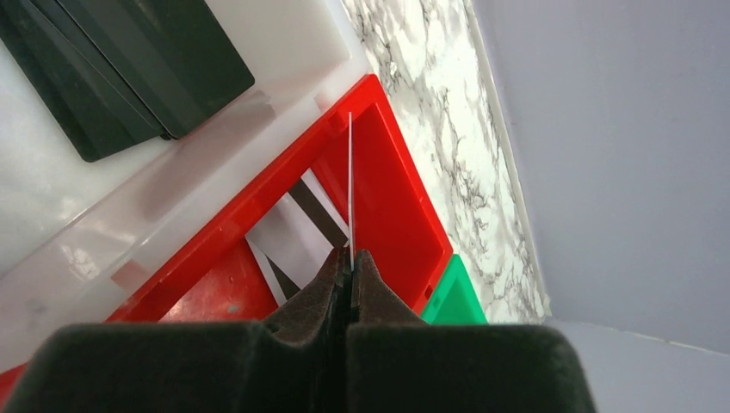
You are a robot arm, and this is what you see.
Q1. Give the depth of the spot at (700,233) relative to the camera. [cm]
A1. 42.9

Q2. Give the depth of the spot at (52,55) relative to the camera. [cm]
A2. 13.9

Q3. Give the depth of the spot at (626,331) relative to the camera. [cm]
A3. 59.6

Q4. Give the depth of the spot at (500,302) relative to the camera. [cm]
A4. 48.4

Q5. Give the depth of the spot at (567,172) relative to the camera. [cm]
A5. 47.8

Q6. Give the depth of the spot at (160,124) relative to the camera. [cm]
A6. 16.7

